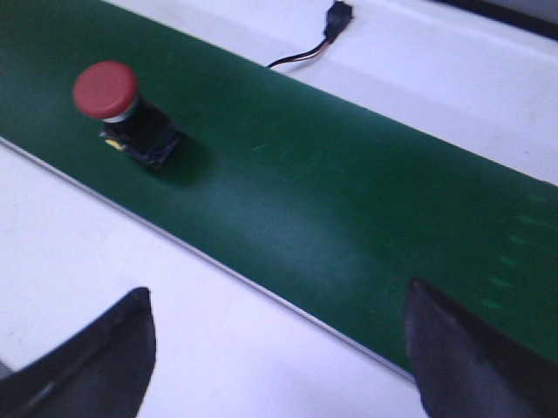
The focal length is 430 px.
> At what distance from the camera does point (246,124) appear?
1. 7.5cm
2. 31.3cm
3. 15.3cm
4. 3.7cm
2
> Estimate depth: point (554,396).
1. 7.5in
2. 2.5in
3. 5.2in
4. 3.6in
2
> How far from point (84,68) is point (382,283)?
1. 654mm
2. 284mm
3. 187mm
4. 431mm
2
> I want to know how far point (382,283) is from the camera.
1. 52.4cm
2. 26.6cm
2
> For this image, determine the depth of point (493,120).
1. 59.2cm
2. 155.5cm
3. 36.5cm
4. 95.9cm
3
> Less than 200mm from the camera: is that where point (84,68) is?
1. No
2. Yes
1
